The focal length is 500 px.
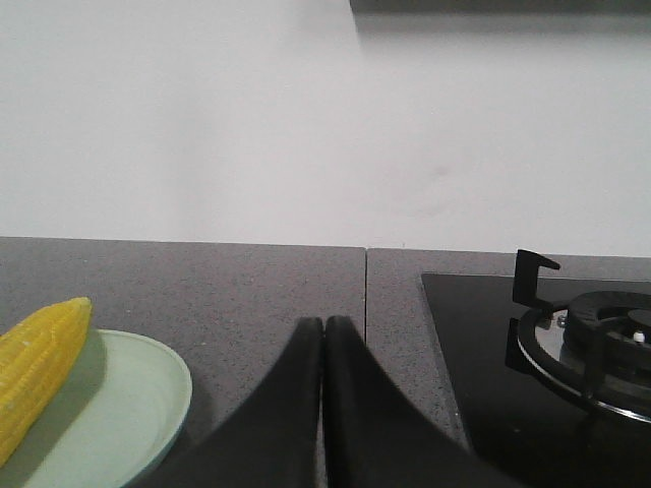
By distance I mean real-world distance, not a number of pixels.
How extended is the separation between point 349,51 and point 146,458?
19.02 inches

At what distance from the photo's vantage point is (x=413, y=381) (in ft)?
1.141

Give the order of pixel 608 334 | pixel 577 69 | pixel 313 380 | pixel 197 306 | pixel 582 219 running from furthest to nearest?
pixel 582 219 → pixel 577 69 → pixel 197 306 → pixel 608 334 → pixel 313 380

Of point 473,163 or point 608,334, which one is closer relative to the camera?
point 608,334

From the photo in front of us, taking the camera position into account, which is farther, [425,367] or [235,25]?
[235,25]

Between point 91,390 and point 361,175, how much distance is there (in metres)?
0.406

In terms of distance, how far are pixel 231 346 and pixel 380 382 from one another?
1.066 feet

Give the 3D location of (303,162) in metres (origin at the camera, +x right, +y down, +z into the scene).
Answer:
(-0.025, -0.081, 0.636)

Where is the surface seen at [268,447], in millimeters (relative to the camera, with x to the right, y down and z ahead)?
(-7, 29, 66)

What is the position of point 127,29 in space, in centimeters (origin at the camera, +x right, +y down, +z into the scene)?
(-23.3, -23.3, 59.9)

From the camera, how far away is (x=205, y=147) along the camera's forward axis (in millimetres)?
638

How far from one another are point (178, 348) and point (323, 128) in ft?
1.102

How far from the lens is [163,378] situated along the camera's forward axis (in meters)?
0.327

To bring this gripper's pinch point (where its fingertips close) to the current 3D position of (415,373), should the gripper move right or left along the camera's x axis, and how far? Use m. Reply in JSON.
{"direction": "right", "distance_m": 0.065}

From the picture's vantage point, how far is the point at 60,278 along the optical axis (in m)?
0.531

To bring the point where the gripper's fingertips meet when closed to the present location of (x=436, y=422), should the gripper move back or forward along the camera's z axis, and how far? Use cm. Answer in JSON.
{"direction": "forward", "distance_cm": 18.4}

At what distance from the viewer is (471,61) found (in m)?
0.588

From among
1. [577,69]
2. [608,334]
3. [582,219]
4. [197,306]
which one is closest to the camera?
[608,334]

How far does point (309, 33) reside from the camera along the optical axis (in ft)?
1.926

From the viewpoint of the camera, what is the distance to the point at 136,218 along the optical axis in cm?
67.0

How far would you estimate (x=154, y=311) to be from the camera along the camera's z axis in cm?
45.5

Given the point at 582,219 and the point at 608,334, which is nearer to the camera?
the point at 608,334

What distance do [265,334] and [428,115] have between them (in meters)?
0.347

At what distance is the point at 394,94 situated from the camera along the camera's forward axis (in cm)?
60.3

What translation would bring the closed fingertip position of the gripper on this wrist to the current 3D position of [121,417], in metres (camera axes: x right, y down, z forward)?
(-0.122, 0.086, 0.183)

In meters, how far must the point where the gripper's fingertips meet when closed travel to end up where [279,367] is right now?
0.031

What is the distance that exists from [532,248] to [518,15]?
28.5 cm
